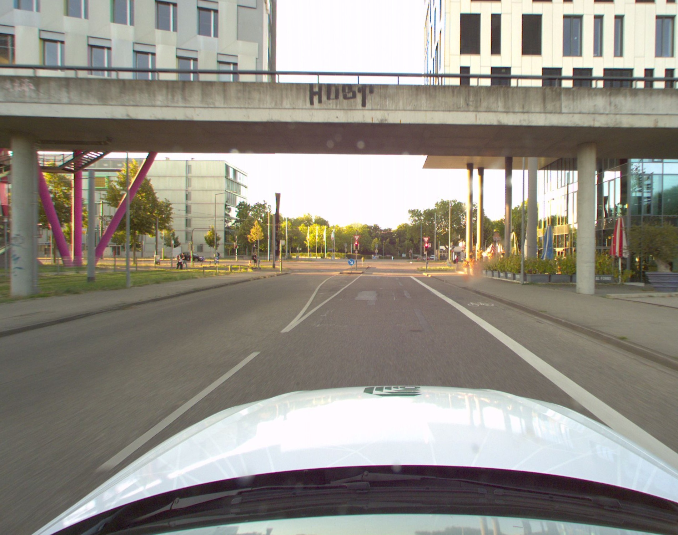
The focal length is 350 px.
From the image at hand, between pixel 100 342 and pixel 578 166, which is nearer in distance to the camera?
pixel 100 342

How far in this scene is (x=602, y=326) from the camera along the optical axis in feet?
19.7

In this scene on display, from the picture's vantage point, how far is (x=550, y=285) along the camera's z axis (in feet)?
50.9

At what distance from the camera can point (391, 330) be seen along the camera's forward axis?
7.13 m

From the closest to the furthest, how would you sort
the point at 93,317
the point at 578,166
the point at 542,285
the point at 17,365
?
the point at 17,365 → the point at 93,317 → the point at 578,166 → the point at 542,285

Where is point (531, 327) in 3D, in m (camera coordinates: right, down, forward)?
(4.05, 1.24, 6.79)

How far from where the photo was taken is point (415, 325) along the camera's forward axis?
7.54m

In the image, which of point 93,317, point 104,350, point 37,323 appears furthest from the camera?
point 93,317

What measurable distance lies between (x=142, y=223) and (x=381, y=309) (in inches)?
1837

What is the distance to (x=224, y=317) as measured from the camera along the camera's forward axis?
9.69 m

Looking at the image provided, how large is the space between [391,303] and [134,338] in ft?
22.1

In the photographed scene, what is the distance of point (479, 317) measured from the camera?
26.7 ft

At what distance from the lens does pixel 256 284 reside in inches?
864

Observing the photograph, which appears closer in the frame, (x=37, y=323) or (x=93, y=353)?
(x=93, y=353)

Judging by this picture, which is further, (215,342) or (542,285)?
(542,285)

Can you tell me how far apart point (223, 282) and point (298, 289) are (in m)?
7.30

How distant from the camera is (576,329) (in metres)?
6.30

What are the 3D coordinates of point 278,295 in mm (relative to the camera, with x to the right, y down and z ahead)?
(-2418, 1135, 15124)

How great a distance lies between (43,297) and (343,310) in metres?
11.3

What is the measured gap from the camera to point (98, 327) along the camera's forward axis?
9056 millimetres

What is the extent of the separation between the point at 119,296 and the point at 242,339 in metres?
10.6

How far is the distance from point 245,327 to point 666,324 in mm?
8568

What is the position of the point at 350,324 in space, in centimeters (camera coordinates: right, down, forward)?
(33, 128, 806)
